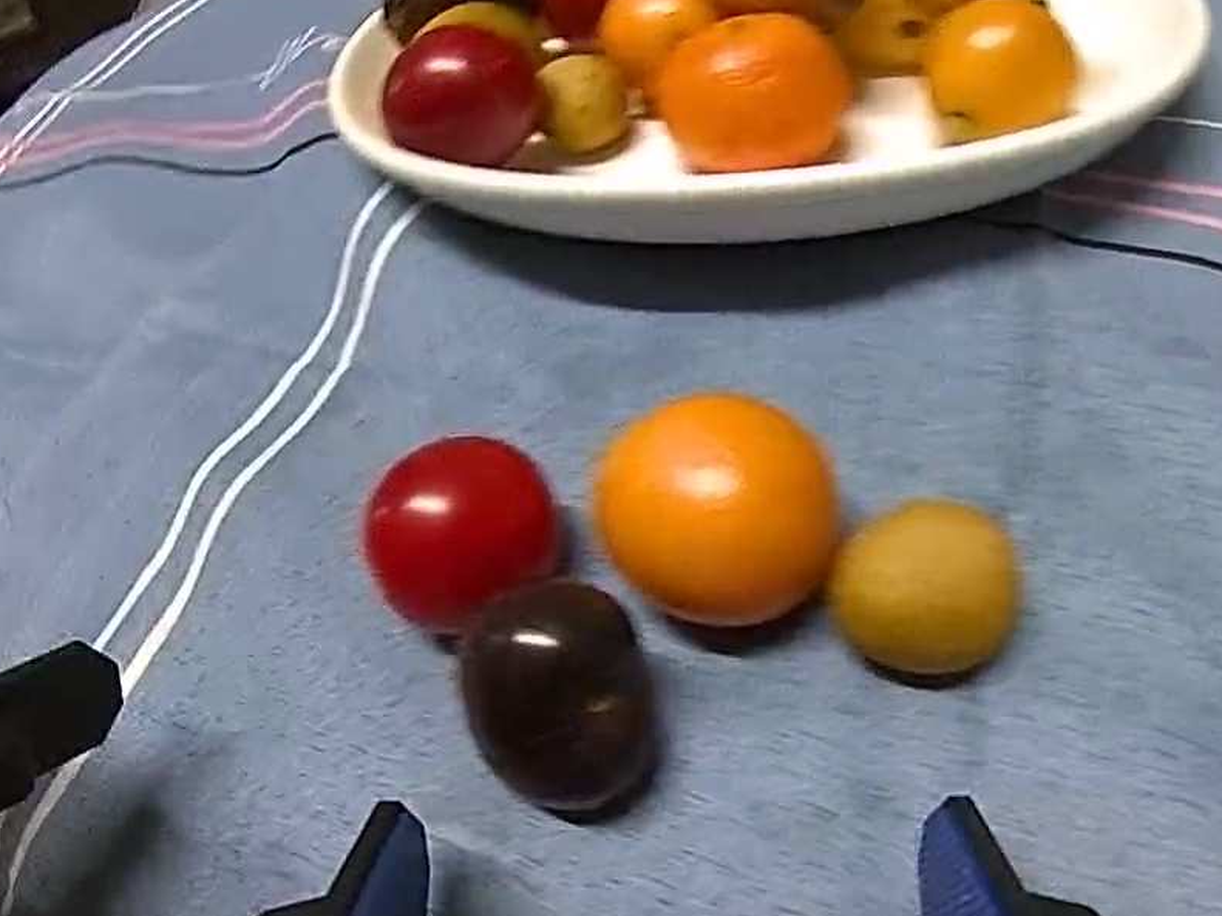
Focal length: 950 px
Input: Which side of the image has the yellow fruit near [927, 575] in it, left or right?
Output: right
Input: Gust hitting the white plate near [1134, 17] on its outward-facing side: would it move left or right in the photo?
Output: left
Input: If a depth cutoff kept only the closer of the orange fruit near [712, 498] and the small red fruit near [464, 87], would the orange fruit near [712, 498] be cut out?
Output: no
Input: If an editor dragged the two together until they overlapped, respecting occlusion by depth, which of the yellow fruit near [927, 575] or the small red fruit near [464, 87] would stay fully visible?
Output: the yellow fruit
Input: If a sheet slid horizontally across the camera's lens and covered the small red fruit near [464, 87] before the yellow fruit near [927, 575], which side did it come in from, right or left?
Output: left
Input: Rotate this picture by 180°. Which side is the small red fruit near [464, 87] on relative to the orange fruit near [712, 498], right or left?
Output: right
